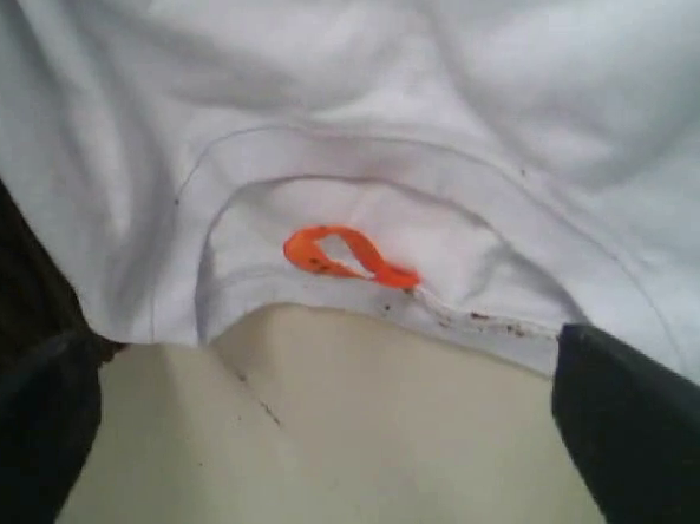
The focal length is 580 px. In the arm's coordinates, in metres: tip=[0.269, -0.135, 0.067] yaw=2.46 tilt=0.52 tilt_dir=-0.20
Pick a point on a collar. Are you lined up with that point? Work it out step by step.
Collar: pixel (334, 181)
Spot straight below the gripper: (445, 186)
Error right in the picture ≈ -0.039 m
Error up in the picture ≈ -0.010 m
Picture right, in the arm's axes = (cos(yaw), sin(yaw)) = (cos(2.46), sin(2.46)) = (-0.777, 0.630)
Picture up, in the arm's axes = (-sin(yaw), cos(yaw)) = (-0.630, -0.777)
Move = error right × picture right + error up × picture up = -0.039 × (-0.777, 0.630) + (-0.010) × (-0.630, -0.777) = (0.037, -0.017) m
Target = tip + move = (0.269, -0.135) + (0.037, -0.017) = (0.306, -0.152) m
Distance to move = √(0.037² + (-0.017)²) = 0.041 m
Lined up (within 0.02 m)? 0.041 ≥ 0.02, so no
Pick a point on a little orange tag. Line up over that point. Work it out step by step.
Little orange tag: pixel (347, 254)
Spot straight below the gripper: (445, 186)
Error right in the picture ≈ -0.031 m
Error up in the picture ≈ -0.037 m
Picture right, in the arm's axes = (cos(yaw), sin(yaw)) = (cos(2.46), sin(2.46)) = (-0.777, 0.630)
Picture up, in the arm's axes = (-sin(yaw), cos(yaw)) = (-0.630, -0.777)
Move = error right × picture right + error up × picture up = -0.031 × (-0.777, 0.630) + (-0.037) × (-0.630, -0.777) = (0.047, 0.009) m
Target = tip + move = (0.269, -0.135) + (0.047, 0.009) = (0.316, -0.126) m
Distance to move = √(0.047² + 0.009²) = 0.048 m
Already lined up (within 0.02 m)? 0.048 ≥ 0.02, so no
